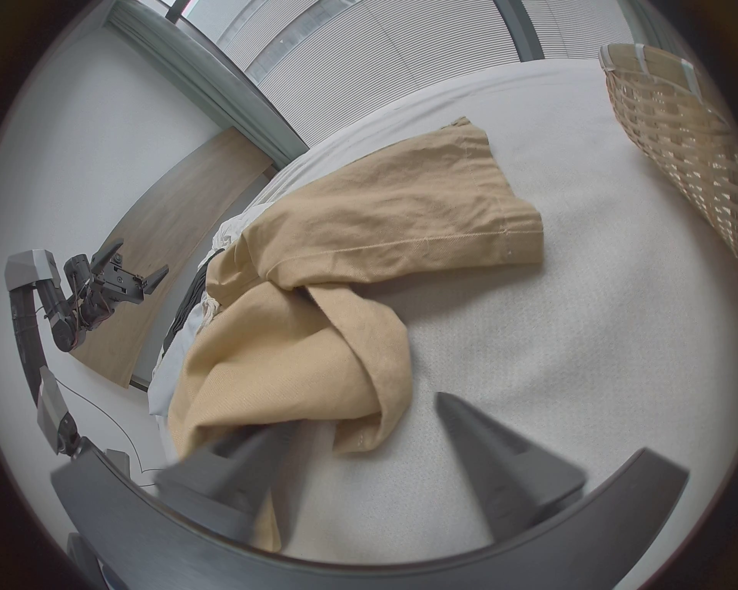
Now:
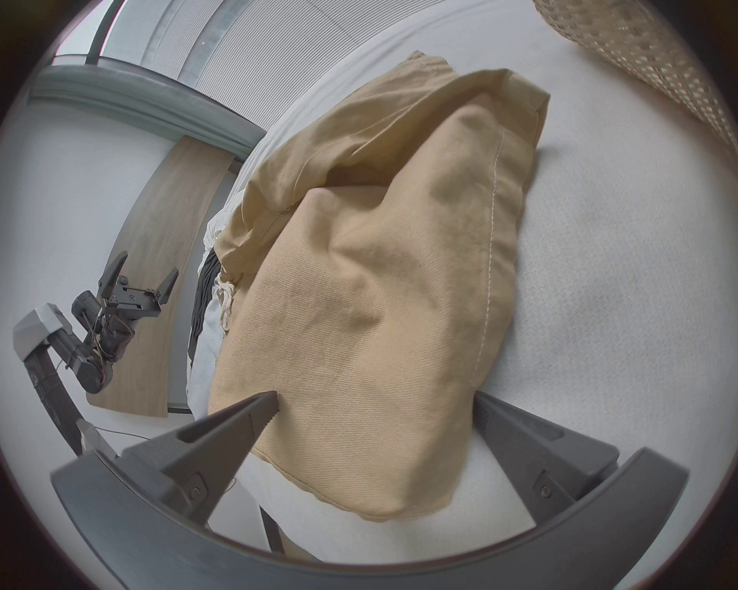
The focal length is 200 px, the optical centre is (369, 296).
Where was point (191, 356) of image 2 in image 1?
[165, 348]
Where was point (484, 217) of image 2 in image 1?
moved
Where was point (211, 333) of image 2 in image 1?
[188, 336]
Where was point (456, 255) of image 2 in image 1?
moved
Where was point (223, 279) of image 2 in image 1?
[210, 295]
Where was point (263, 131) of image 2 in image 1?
[305, 148]
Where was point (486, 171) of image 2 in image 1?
moved
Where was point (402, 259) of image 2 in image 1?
moved
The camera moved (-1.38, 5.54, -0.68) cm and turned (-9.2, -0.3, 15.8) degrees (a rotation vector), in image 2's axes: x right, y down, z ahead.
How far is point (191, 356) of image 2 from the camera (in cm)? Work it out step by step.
Same point in image 1: (165, 348)
Lens distortion: too large to triangulate
Depth by eye ≈ 39.4 cm
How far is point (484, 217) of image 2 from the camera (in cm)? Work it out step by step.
Same point in image 1: it moved, so can't triangulate
Depth by eye ≈ 6.9 cm
